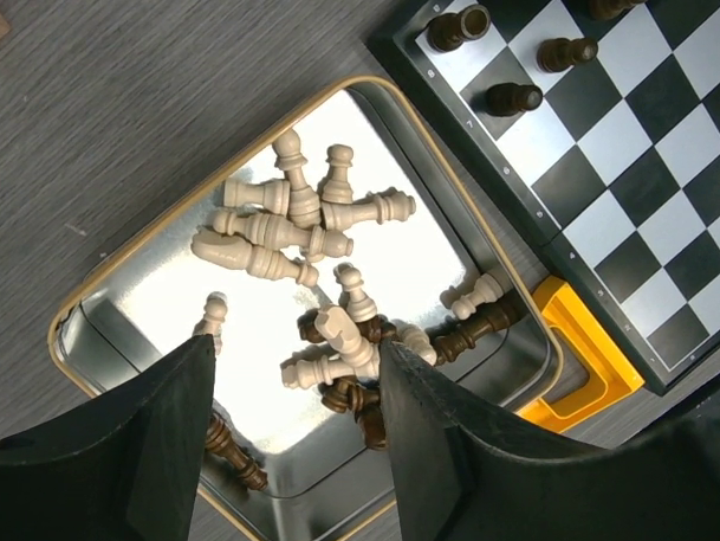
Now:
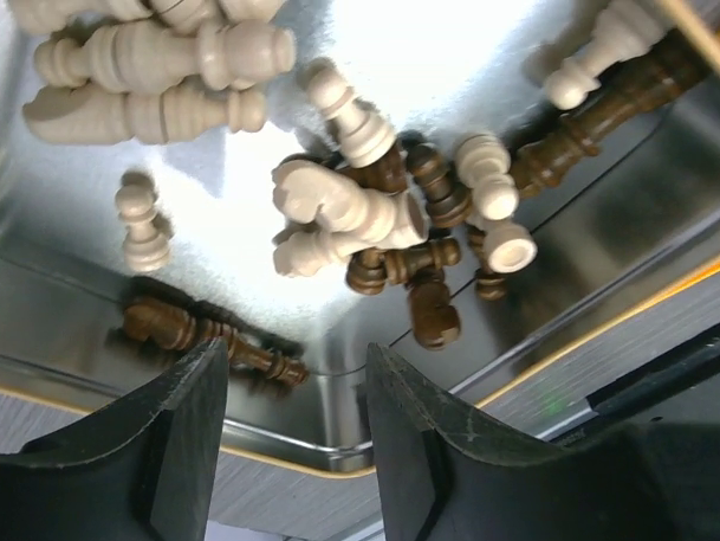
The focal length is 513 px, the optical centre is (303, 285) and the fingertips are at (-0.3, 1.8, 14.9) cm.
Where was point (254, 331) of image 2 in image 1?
[240, 436]
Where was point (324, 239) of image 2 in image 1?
[323, 363]
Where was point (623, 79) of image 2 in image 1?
[486, 312]
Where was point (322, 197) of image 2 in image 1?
[343, 325]
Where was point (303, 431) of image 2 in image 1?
[261, 526]
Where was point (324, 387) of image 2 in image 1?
[276, 506]
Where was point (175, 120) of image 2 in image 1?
[275, 266]
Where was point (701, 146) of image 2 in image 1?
[522, 353]
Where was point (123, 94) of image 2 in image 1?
[255, 245]
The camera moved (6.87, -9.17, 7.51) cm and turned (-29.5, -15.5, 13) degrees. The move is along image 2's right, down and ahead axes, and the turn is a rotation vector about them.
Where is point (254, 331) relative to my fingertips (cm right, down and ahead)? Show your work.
Match in image 1: (240, 436)
Lens distortion: small
Without the rotation = (240, 436) rotated by (29.5, 15.5, -13) degrees = (386, 160)
Disparity in y = 160 - 331 = -171 px
Pixels from centre = 160 - 285 = -125 px
Depth = (focal length * move down - pixels from centre * move ahead) / disparity = (513 * (-9.17) - (-125) * 7.51) / (-171) = (-4704.21 - (-938.75)) / (-171) = -3765.46 / (-171) = 22.0 cm
Right of the camera = (x - centre x) * depth / focal length = (254 - 303) * 22.0 / 513 = -2.1 cm
Down from the camera = (y - centre y) * depth / focal length = (331 - 285) * 22.0 / 513 = 2.0 cm
From the fingertips = (right, down, depth) - fingertips = (-2.1, 2.0, 22.0) - (-0.3, 1.8, 14.9) = (-1.8, 0.2, 7.1) cm
Between the fingers? no
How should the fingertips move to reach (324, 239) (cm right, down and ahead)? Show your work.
Match in image 1: (323, 363)
Lens distortion: small
Without the rotation = (323, 363) rotated by (29.5, 15.5, -13) degrees = (462, 62)
Disparity in y = 62 - 239 = -177 px
Pixels from centre = 62 - 285 = -223 px
Depth = (focal length * move down - pixels from centre * move ahead) / disparity = (513 * (-9.17) - (-223) * 7.51) / (-177) = (-4704.21 - (-1674.73)) / (-177) = -3029.48 / (-177) = 17.1 cm
Right of the camera = (x - centre x) * depth / focal length = (324 - 303) * 17.1 / 513 = 0.7 cm
Down from the camera = (y - centre y) * depth / focal length = (239 - 285) * 17.1 / 513 = -1.5 cm
From the fingertips = (right, down, depth) - fingertips = (0.7, -1.5, 17.1) - (-0.3, 1.8, 14.9) = (1.0, -3.3, 2.2) cm
Between the fingers? no
